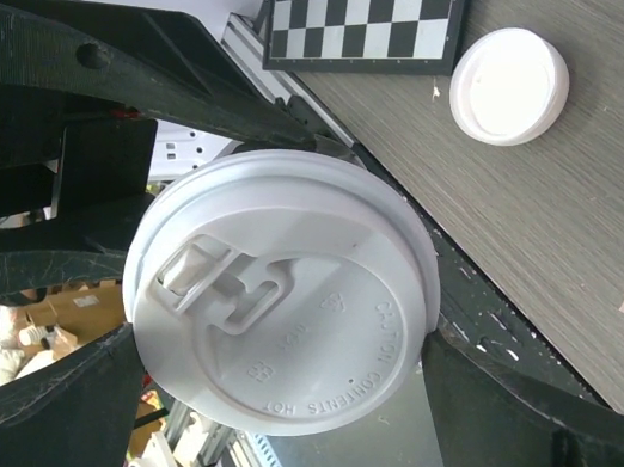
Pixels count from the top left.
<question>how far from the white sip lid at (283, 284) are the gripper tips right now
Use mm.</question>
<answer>22 millimeters.</answer>
